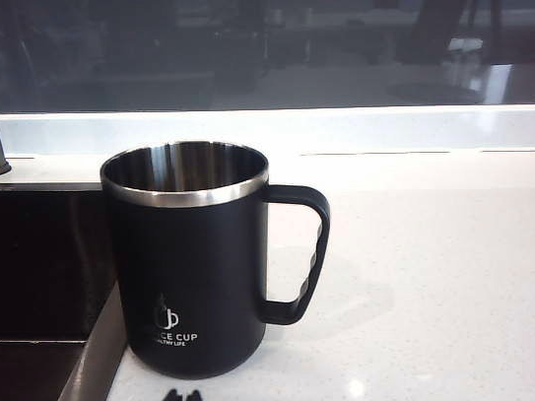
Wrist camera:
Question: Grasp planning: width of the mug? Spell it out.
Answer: Eleven centimetres.

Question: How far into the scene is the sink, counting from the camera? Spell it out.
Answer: Fifty-three centimetres.

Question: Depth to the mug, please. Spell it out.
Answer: Twenty centimetres.

